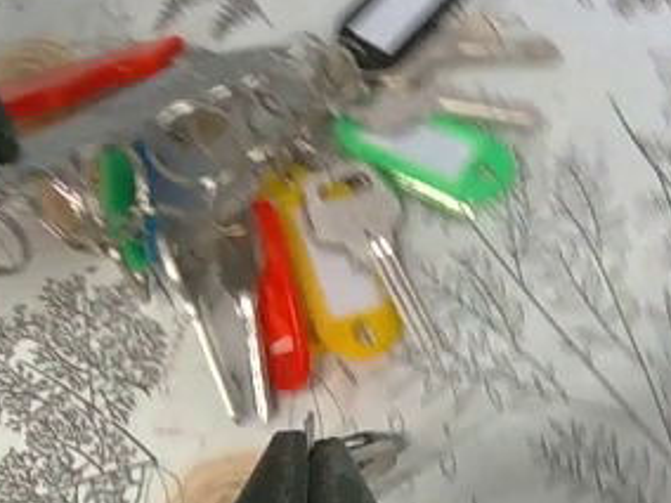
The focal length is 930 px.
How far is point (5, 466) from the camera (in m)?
0.24
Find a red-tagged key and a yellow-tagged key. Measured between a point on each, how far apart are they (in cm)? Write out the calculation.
Red-tagged key: pixel (284, 319), depth ≈ 22.4 cm
Yellow-tagged key: pixel (350, 315), depth ≈ 22.6 cm
Difference in the image plane ≈ 1.6 cm
Depth difference = 22.6 − 22.4 = 0.2 cm
Distance = √(difference in the image plane² + depth difference²) = √(1.6² + 0.2²) = 1.6 cm
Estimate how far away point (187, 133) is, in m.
0.20
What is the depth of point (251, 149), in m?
0.21
